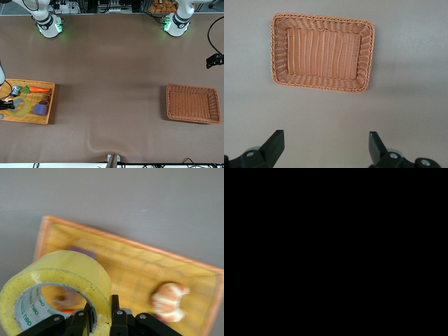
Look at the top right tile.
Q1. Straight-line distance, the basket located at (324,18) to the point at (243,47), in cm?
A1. About 33.7 cm apart.

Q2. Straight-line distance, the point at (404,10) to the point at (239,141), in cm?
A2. About 86.6 cm apart.

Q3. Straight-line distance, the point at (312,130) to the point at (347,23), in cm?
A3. About 44.7 cm apart.

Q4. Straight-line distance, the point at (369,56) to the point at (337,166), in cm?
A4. About 50.9 cm apart.

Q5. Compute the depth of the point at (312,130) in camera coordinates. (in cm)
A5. About 62.0 cm.

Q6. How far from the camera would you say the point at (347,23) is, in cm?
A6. Roughly 47.2 cm from the viewpoint.

